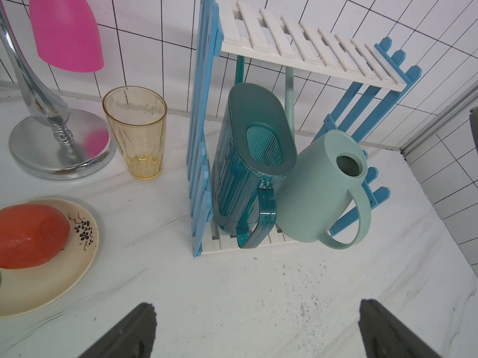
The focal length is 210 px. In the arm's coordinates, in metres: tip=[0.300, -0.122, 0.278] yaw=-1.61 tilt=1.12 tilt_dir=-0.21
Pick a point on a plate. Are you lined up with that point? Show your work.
Plate: pixel (36, 285)
Going straight down, the gripper lands at: (185, 338)
Gap right in the image ≈ -0.199 m
Gap up in the image ≈ 0.051 m
Image right, in the arm's axes = (cos(yaw), sin(yaw)) = (cos(-1.61), sin(-1.61)) = (-0.039, -0.999)
Image up, in the arm's axes = (-sin(yaw), cos(yaw)) = (0.999, -0.039)
Move = gap right × image right + gap up × image up = -0.199 × (-0.039, -0.999) + 0.051 × (0.999, -0.039) = (0.059, 0.197) m
Target = tip + move = (0.300, -0.122) + (0.059, 0.197) = (0.359, 0.075) m
Length of the move = √(0.059² + 0.197²) = 0.206 m
Lined up (within 0.02 m)? 0.206 ≥ 0.02, so no
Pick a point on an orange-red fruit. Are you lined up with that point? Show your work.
Orange-red fruit: pixel (24, 233)
Going straight down, the gripper lands at: (185, 338)
Gap right in the image ≈ -0.209 m
Gap up in the image ≈ 0.091 m
Image right, in the arm's axes = (cos(yaw), sin(yaw)) = (cos(-1.61), sin(-1.61)) = (-0.039, -0.999)
Image up, in the arm's axes = (-sin(yaw), cos(yaw)) = (0.999, -0.039)
Move = gap right × image right + gap up × image up = -0.209 × (-0.039, -0.999) + 0.091 × (0.999, -0.039) = (0.099, 0.205) m
Target = tip + move = (0.300, -0.122) + (0.099, 0.205) = (0.399, 0.083) m
Length of the move = √(0.099² + 0.205²) = 0.228 m
Lined up (within 0.02 m)? 0.228 ≥ 0.02, so no
